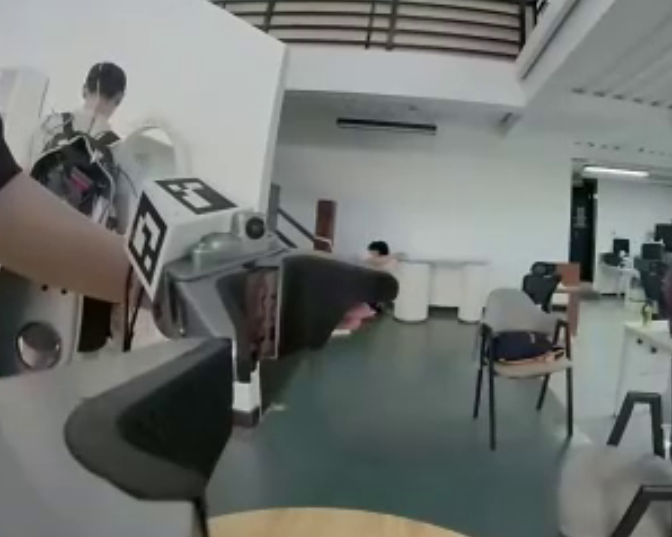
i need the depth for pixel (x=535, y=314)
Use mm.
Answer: Somewhere near 1837 mm.
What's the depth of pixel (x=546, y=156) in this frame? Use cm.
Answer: Maybe 358.0 cm.
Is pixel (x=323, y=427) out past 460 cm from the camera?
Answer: Nope.
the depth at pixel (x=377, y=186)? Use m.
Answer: I'd estimate 4.053 m.
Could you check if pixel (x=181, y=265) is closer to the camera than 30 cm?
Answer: Yep.
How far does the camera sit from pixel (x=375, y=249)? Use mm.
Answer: I'd say 4018 mm.
